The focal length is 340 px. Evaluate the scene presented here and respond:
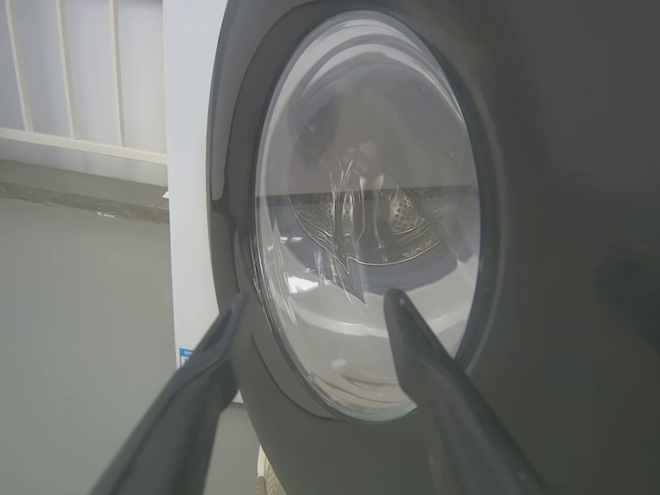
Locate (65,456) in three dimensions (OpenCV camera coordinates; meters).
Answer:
(-0.416, 0.328, 0.497)

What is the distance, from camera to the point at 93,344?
0.725 meters

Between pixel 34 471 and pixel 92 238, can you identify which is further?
pixel 92 238

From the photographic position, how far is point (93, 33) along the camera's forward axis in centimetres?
120.4

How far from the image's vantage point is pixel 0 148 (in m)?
1.458

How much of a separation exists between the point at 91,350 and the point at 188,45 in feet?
2.139

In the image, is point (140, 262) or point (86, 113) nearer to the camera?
point (140, 262)

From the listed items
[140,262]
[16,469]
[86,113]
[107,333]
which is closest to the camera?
[16,469]

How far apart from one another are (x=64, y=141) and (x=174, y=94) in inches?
51.63

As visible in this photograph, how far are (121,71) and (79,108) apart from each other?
239mm

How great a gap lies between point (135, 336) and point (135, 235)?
23.30 inches

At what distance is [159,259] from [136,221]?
359 millimetres

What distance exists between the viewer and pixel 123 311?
0.842m

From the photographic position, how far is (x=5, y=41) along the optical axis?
1213mm

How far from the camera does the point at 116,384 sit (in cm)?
63.7

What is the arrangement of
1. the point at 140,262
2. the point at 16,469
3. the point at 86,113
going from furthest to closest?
the point at 86,113 → the point at 140,262 → the point at 16,469

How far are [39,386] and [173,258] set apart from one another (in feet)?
1.324

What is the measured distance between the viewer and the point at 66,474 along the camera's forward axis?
473 millimetres

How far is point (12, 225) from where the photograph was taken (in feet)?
3.762

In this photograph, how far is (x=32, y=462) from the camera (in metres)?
0.477

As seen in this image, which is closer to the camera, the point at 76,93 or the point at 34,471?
the point at 34,471

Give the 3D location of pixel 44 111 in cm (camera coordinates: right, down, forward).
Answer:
(-113.1, -54.2, 131.7)

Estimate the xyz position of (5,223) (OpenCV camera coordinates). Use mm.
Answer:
(-1138, -85, 1147)
